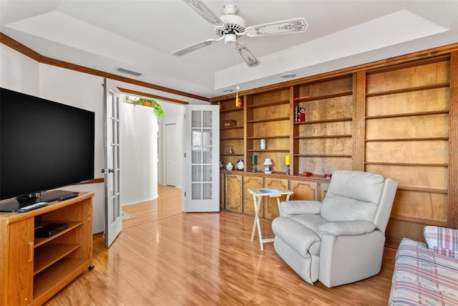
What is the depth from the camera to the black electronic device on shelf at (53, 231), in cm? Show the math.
Opposite edges: (34, 235), (67, 224)
Physical size parallel to the image plane: about 30.8 cm
Apparent size = sqrt((67 - 34)^2 + (235 - 224)^2) = 35 px
Focal length: about 220 px
Distance = focal length * physical size / apparent size = 220 * 30.8 / 35 = 193.6 cm
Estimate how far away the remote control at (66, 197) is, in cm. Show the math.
Opposite edges: (56, 200), (78, 194)
Physical size parallel to the image plane: about 21.0 cm
Apparent size = sqrt((78 - 56)^2 + (200 - 194)^2) = 23 px
Distance = focal length * physical size / apparent size = 220 * 21.0 / 23 = 200.9 cm
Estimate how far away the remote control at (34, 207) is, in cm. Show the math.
Opposite edges: (16, 212), (48, 202)
Physical size parallel to the image plane: about 24.9 cm
Apparent size = sqrt((48 - 16)^2 + (212 - 202)^2) = 34 px
Distance = focal length * physical size / apparent size = 220 * 24.9 / 34 = 161.1 cm
